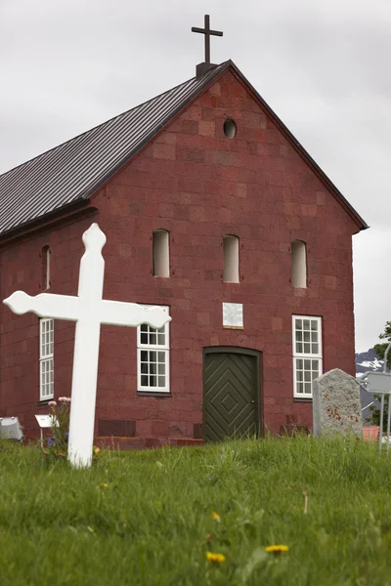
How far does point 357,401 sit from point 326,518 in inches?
494

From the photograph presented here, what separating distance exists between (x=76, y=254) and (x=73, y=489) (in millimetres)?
17692

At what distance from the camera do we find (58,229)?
28.0 m

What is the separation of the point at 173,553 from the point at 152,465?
5960mm

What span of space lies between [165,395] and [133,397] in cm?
82

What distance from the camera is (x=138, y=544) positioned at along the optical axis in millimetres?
7926

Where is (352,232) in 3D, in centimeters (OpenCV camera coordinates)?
(397, -152, 2981)

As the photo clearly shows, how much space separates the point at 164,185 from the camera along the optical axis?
89.6 feet

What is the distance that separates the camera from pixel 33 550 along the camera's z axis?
301 inches

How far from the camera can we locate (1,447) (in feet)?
64.8

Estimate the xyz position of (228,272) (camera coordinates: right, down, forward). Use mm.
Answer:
(782, -502, 28156)

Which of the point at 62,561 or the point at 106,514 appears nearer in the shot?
the point at 62,561

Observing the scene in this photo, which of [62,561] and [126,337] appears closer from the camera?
[62,561]

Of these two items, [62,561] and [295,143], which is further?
[295,143]

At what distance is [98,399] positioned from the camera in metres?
25.6

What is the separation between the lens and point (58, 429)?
13797mm

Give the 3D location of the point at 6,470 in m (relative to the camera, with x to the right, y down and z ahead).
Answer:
(-1.98, 1.86, 12.36)

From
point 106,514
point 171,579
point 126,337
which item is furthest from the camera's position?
point 126,337

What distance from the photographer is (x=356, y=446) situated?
13.4m

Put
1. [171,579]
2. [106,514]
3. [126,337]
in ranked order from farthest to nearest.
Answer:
1. [126,337]
2. [106,514]
3. [171,579]

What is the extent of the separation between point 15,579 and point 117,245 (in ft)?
64.6

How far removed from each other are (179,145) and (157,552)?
67.9 ft

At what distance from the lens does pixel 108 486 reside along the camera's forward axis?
32.9ft
